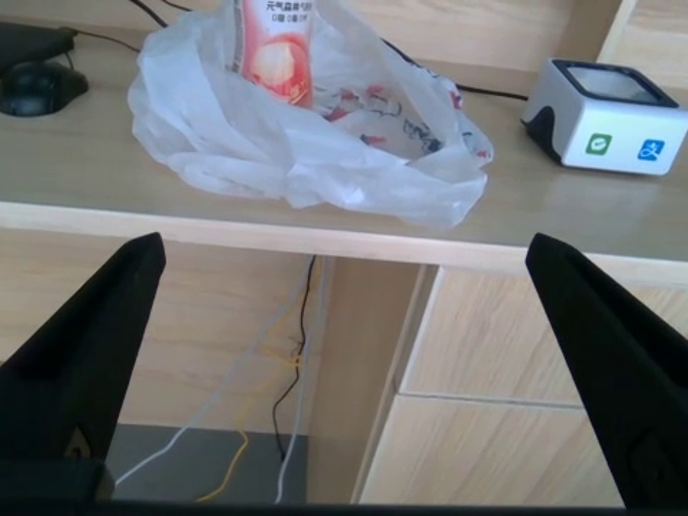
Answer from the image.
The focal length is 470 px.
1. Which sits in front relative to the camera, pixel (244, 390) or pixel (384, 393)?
Pixel (384, 393) is the nearer one.
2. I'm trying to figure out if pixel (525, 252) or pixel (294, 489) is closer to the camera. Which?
The nearer one is pixel (525, 252).
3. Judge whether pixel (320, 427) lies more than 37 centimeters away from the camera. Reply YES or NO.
YES
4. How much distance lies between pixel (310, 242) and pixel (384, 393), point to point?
It comes to 18.3 centimeters.
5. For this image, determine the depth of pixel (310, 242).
31.0 centimeters.
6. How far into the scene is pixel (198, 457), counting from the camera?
Depth: 110.3 centimeters.
